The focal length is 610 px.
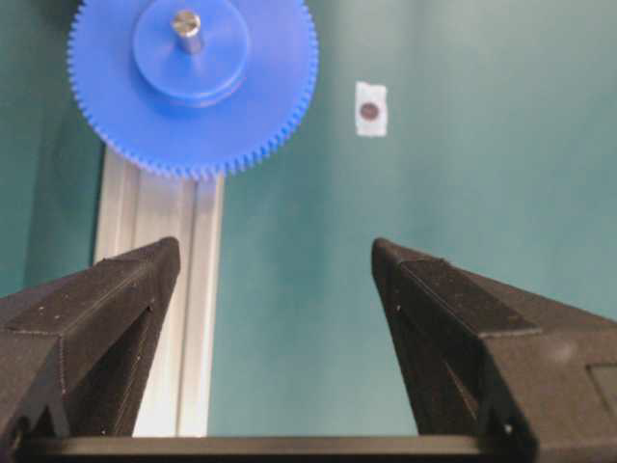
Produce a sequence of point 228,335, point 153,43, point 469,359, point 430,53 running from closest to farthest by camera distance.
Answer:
point 469,359 → point 153,43 → point 228,335 → point 430,53

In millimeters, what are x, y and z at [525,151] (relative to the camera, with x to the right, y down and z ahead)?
(135, -45, 362)

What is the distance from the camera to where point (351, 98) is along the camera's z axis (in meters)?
0.36

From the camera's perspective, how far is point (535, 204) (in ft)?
1.17

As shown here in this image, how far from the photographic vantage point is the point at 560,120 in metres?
0.37

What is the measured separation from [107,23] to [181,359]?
174mm

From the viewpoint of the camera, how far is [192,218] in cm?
33.2

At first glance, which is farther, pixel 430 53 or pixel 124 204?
pixel 430 53

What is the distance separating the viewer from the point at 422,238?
34.7cm

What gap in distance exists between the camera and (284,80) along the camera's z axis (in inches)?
11.95

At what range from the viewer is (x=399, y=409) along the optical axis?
0.33m

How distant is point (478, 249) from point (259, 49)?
0.16 meters

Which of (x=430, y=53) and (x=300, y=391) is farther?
(x=430, y=53)

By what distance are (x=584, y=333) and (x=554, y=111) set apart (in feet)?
1.05

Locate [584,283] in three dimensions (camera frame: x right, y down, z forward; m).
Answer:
(0.162, 0.031, 0.346)

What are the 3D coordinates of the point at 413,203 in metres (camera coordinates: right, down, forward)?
(0.066, -0.014, 0.351)

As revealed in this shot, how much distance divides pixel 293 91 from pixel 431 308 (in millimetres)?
216

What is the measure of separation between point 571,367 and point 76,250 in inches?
11.88

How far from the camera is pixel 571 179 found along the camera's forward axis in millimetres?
360

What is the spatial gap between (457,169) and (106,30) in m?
0.20

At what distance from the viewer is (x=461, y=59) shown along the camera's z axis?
0.37 metres

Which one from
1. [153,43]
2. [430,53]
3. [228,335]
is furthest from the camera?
[430,53]

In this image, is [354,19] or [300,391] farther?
[354,19]
